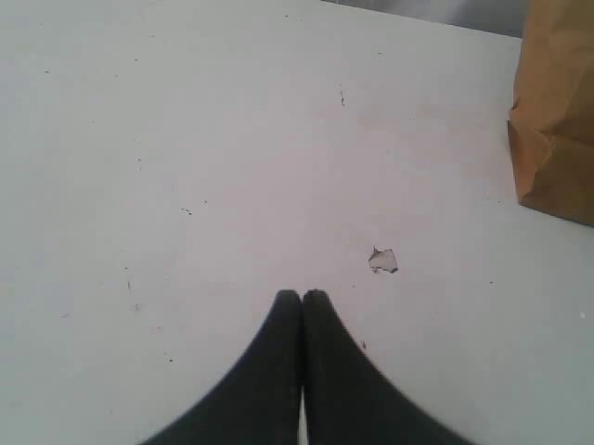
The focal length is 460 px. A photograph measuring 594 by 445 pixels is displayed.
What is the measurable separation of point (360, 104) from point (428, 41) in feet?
0.738

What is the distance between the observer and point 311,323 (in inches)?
3.78

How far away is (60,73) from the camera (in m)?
0.418

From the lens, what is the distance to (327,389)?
2.89 inches

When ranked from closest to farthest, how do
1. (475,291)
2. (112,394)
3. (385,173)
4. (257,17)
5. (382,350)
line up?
(112,394) → (382,350) → (475,291) → (385,173) → (257,17)

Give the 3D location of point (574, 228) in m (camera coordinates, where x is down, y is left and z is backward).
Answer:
(0.022, -0.233, -0.386)

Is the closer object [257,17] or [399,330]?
[399,330]

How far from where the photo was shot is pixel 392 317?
11.23 inches

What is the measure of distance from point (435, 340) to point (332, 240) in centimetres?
9.3

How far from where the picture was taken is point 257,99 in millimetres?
444

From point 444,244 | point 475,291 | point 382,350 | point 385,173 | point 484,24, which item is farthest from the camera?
point 484,24

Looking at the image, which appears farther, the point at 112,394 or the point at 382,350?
the point at 382,350

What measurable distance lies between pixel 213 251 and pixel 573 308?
250 millimetres

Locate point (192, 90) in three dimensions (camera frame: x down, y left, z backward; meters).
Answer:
(-0.106, 0.098, -0.435)

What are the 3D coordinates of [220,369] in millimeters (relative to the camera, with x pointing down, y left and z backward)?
(89, 40, -243)

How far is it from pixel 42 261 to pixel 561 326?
33.1cm

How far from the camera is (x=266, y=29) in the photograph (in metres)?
0.563

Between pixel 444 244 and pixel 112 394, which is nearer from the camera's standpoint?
pixel 112 394

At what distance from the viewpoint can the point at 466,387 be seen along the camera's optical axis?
0.853ft

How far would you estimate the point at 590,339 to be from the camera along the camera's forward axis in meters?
0.302

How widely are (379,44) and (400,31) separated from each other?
0.070 m

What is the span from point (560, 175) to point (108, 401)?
1.172 ft

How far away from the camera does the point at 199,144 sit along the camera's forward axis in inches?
14.87
